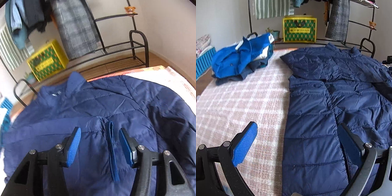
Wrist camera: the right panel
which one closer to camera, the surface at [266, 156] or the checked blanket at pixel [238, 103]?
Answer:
the surface at [266, 156]
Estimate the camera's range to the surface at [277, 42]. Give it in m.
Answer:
0.942 meters
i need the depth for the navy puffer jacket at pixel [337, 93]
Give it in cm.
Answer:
24.8 centimeters
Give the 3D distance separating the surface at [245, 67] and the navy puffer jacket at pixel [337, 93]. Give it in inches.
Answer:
13.3 inches
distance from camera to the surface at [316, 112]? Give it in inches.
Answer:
8.4 inches
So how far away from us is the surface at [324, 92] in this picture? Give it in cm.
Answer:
25.2 centimeters
